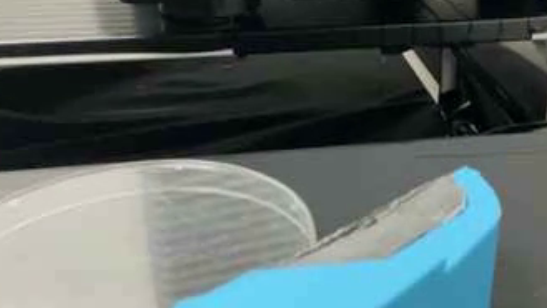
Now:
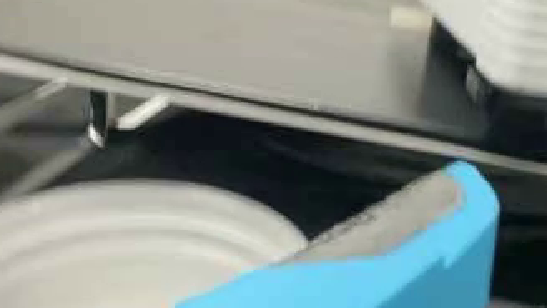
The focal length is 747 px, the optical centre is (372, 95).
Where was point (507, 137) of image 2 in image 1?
[174, 30]
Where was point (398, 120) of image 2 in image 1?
[57, 38]
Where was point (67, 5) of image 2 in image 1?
out of view
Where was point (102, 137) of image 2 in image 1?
out of view
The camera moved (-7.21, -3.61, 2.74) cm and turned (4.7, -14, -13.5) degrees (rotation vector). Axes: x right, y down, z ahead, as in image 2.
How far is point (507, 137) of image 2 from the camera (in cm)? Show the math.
In image 1: (174, 30)
Lens distortion: small
Corrected for the turn = (174, 30) rotated by (-4.7, 14, 13.5) degrees = (373, 71)
Parallax in x = 373 - 507 = -134 px
Pixels from centre = 373 - 372 = 1 px
Depth = (focal length * move right - pixels from centre * move ahead) / parallax = (747 * (-7.21) - 1 * 2.74) / (-134) = (-5385.87 - 2.74) / (-134) = -5388.61 / (-134) = 40.2 cm
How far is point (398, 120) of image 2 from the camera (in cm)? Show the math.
In image 1: (57, 38)
Lens distortion: small
Corrected for the turn = (57, 38) rotated by (-4.7, 14, 13.5) degrees = (268, 55)
Parallax in x = 268 - 398 = -130 px
Pixels from centre = 268 - 372 = -104 px
Depth = (focal length * move right - pixels from centre * move ahead) / parallax = (747 * (-7.21) - (-104) * 2.74) / (-130) = (-5385.87 - (-284.96)) / (-130) = -5100.91 / (-130) = 39.2 cm
